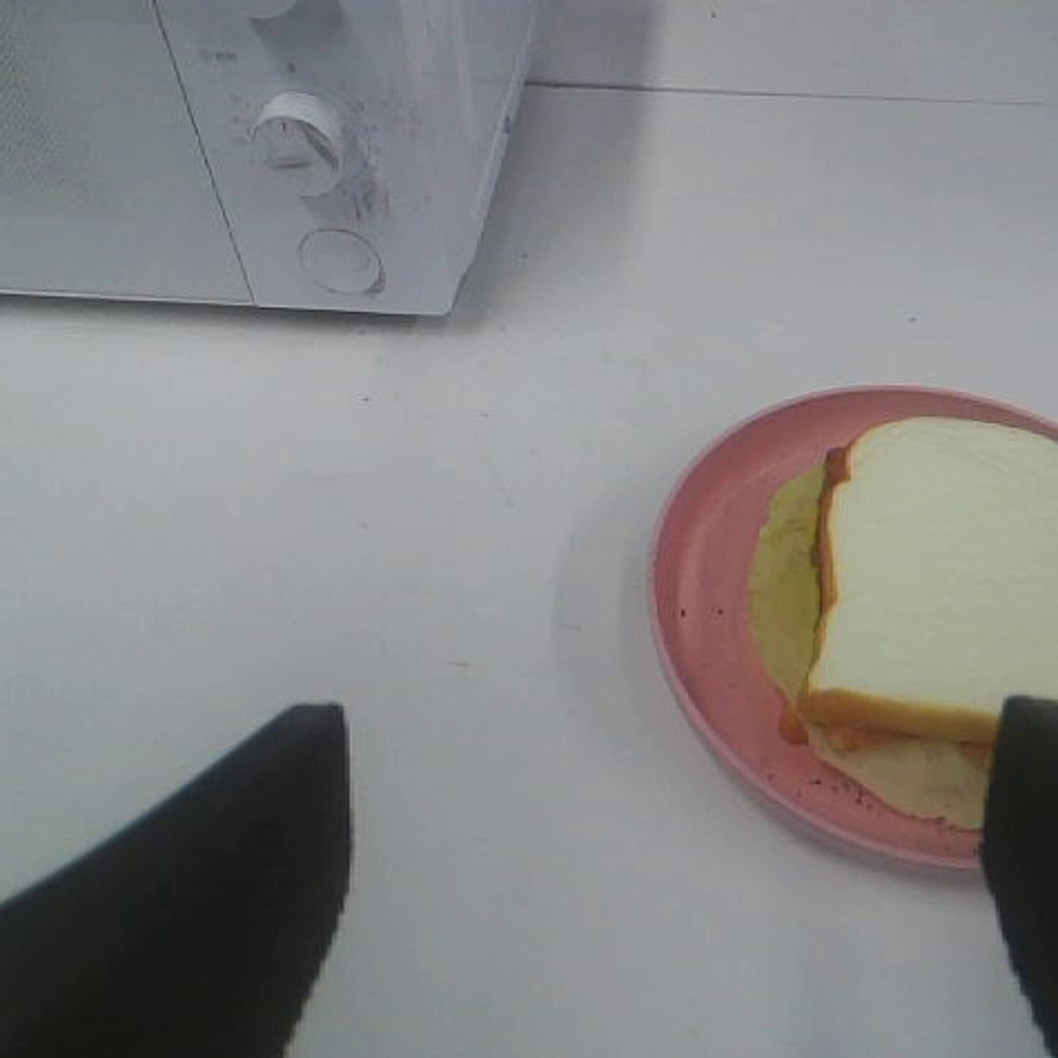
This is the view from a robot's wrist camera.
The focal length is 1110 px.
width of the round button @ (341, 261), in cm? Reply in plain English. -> The real-world width of the round button @ (341, 261) is close to 3.5 cm.
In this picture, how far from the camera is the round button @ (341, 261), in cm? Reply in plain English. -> The camera sees the round button @ (341, 261) at a depth of 50.1 cm.
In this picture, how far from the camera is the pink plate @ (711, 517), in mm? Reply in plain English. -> In camera coordinates, the pink plate @ (711, 517) has a depth of 445 mm.
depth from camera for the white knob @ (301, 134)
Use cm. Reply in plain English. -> Seen from the camera, the white knob @ (301, 134) lies at a depth of 43.5 cm.
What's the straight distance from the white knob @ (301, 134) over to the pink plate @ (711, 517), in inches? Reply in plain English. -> The pink plate @ (711, 517) lies at a distance from the white knob @ (301, 134) of about 8.6 in.
